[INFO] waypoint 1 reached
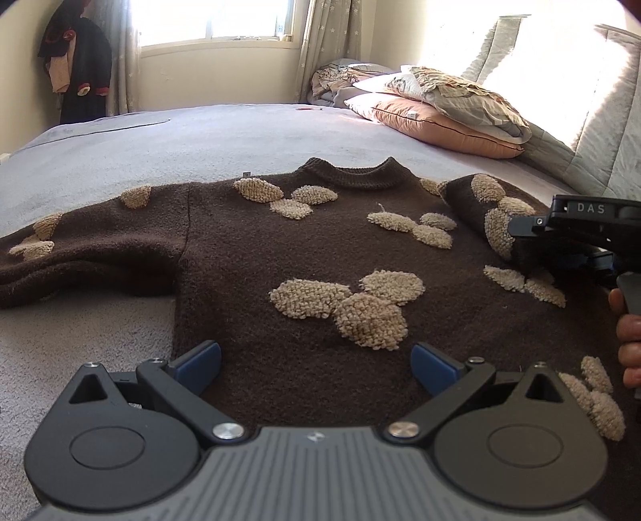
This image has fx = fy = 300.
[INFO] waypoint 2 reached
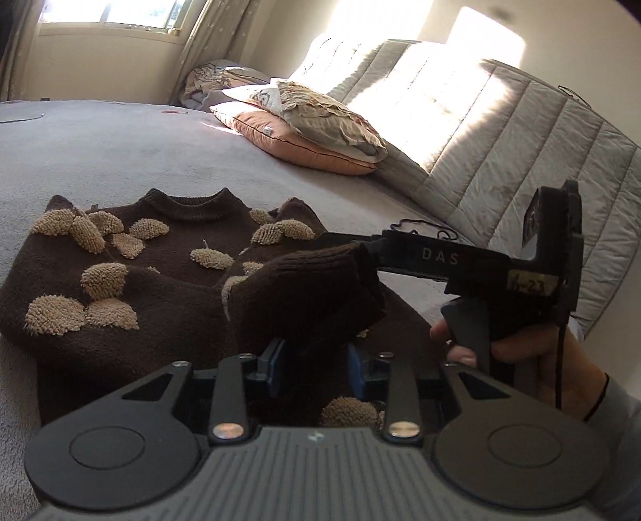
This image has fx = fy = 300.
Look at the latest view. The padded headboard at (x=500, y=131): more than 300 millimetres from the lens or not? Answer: yes
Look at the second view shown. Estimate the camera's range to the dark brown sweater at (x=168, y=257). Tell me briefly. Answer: About 279 millimetres.
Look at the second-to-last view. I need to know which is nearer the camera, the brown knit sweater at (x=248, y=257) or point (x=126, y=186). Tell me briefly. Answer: The brown knit sweater at (x=248, y=257) sits closer.
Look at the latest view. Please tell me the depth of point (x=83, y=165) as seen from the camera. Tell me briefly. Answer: Somewhere near 394 millimetres.
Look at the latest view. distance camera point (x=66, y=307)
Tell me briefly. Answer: 147 millimetres, roughly.
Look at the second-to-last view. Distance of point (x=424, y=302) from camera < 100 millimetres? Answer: no
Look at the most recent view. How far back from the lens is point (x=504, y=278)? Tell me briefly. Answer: Roughly 146 millimetres from the viewpoint.
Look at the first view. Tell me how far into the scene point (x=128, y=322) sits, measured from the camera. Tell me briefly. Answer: The depth is 157 millimetres.
